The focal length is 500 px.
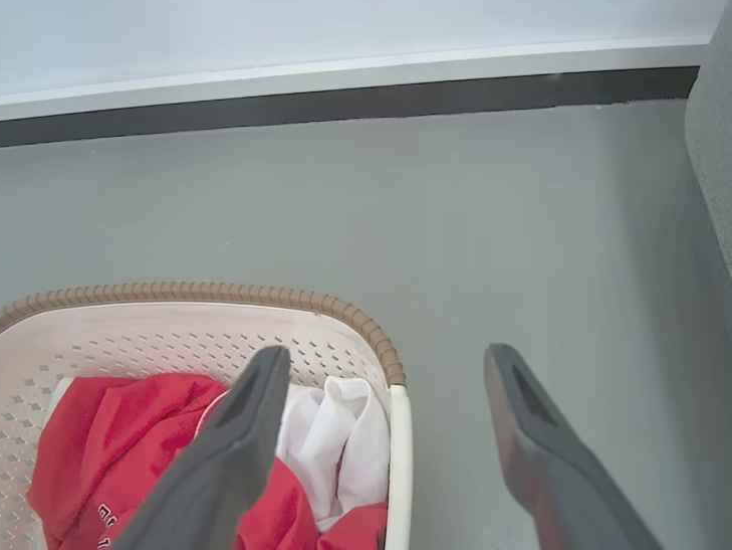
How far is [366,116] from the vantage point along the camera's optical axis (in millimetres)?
554

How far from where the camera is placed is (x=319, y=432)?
305 millimetres

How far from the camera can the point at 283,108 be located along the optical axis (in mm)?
564

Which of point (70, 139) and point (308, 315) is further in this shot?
point (70, 139)

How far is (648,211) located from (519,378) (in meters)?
0.391

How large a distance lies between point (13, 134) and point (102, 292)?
46.0 centimetres

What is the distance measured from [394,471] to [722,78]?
1.074 ft

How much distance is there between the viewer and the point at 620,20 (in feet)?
1.475

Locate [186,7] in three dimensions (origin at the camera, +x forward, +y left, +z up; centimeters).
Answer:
(49.7, 16.4, 24.2)

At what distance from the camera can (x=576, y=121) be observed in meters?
0.490

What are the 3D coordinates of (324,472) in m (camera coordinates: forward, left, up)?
(0.307, 0.028, -0.127)

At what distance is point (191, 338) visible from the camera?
0.339 metres

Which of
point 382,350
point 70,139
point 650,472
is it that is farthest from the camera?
point 70,139

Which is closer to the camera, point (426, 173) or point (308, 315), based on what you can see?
point (308, 315)

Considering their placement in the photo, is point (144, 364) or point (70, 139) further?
point (70, 139)

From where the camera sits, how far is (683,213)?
407 mm

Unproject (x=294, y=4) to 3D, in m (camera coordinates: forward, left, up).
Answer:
(0.482, 0.063, 0.239)

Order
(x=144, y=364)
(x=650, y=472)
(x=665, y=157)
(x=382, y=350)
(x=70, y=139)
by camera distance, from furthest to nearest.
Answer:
(x=70, y=139) > (x=665, y=157) > (x=144, y=364) > (x=650, y=472) > (x=382, y=350)

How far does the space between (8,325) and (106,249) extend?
22.0 centimetres

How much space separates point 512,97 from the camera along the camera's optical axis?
1.684ft

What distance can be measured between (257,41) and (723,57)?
0.397 m

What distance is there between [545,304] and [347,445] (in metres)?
0.199

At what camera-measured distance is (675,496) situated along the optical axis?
0.962ft
